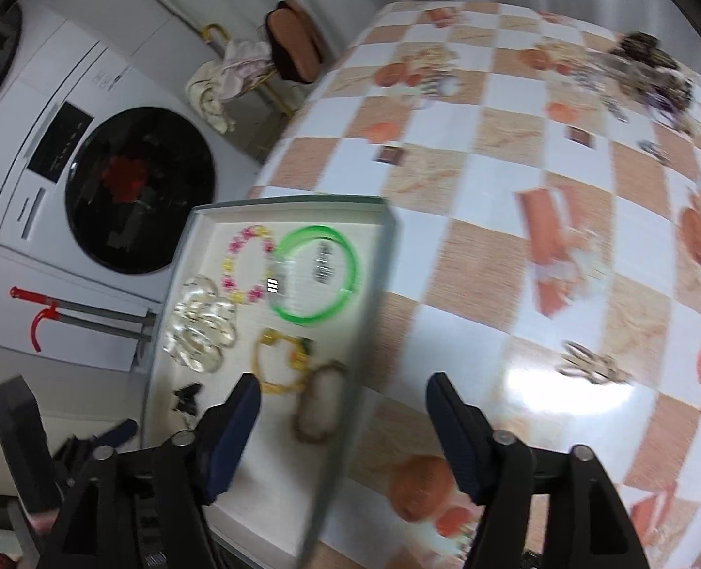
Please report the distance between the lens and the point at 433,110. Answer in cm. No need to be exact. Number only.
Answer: 24
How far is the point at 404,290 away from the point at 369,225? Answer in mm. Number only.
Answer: 59
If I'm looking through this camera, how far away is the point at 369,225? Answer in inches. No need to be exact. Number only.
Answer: 9
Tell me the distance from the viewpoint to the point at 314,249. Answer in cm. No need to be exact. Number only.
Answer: 24
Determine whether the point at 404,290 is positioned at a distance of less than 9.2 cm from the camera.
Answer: Nope.
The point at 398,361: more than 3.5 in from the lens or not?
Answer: Yep.
